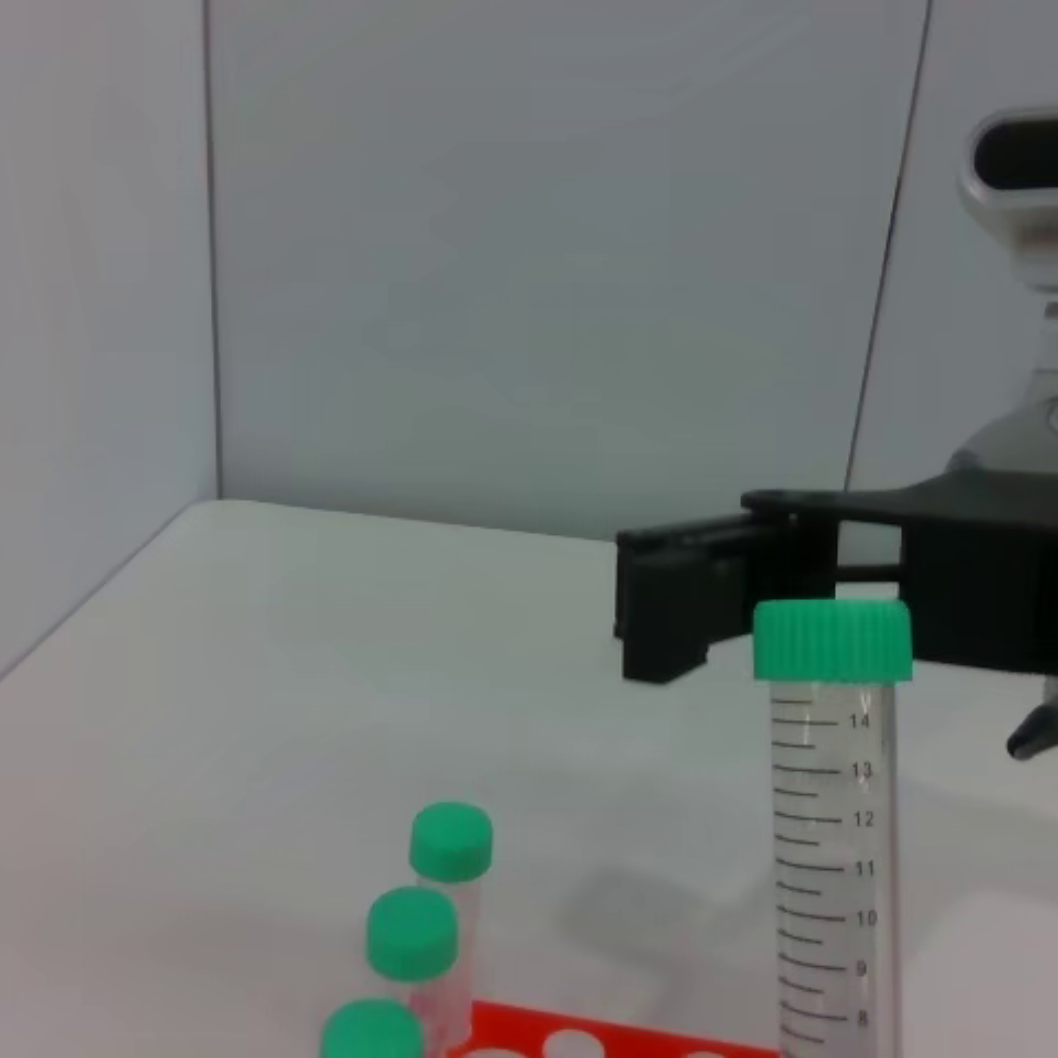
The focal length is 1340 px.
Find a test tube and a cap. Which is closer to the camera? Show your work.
Test tube: at (413, 937), depth ≈ 29.9 cm
Cap: at (452, 836), depth ≈ 33.4 cm
Comparison: 29.9 < 33.4
Closer to the camera: test tube
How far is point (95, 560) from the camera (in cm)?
68.5
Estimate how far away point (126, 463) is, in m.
0.704
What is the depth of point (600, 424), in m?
0.782
